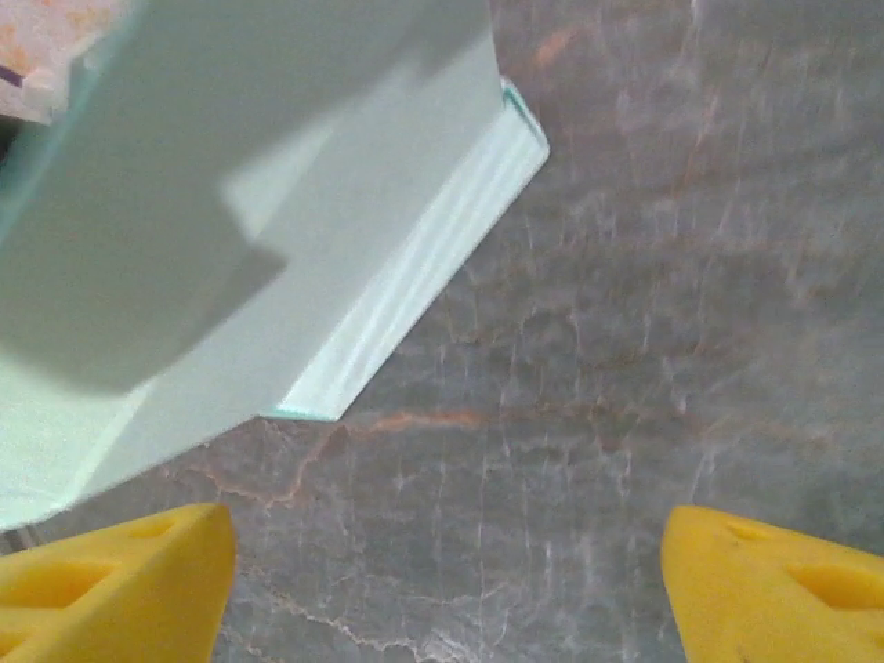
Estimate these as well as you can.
Check whether the paper box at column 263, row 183 lies right of the TCP.
A: No
B: Yes
A
The paper box — how far ahead of the fingertips along the approach axis?
A: 0.023 m
B: 0.085 m
C: 0.045 m
D: 0.163 m
C
